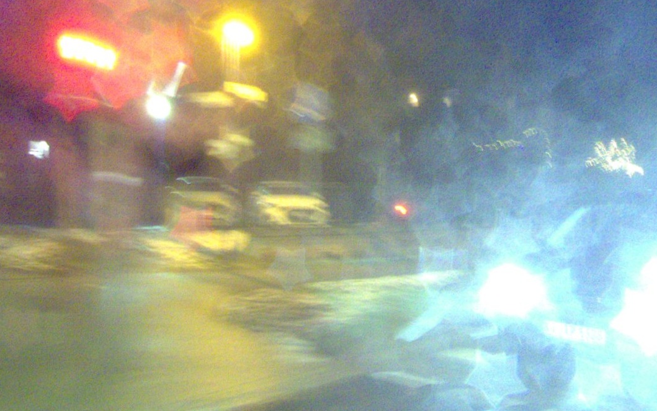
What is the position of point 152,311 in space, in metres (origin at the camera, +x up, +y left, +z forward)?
(-1.30, 2.23, 7.58)

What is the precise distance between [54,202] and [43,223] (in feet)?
14.7

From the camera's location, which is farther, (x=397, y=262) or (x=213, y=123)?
(x=213, y=123)

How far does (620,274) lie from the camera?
556 cm

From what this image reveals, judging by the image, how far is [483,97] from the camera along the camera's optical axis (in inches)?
1730

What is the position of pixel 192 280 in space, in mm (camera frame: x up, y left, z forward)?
(-1222, 2281, 10094)

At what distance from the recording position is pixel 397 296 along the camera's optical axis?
8.91m

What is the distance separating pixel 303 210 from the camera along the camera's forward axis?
53.5 feet

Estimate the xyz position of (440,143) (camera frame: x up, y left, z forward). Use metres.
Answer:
(3.80, -6.99, 41.30)

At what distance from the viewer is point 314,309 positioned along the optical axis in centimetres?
790

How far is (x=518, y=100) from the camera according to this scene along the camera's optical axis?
46836 millimetres

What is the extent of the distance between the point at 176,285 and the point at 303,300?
2386 millimetres

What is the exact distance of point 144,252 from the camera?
527 inches

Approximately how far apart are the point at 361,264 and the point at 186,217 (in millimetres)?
4648

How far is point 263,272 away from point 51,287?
429 centimetres

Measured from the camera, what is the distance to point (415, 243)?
16932 mm

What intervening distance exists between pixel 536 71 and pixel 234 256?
128ft

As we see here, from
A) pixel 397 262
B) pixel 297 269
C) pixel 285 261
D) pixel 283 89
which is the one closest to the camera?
pixel 297 269

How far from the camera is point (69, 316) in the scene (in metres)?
7.05

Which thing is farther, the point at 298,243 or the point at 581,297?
the point at 298,243

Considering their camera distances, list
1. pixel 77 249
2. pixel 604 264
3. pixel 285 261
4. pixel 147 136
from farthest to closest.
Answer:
pixel 147 136 → pixel 285 261 → pixel 77 249 → pixel 604 264

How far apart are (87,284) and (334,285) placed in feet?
12.7
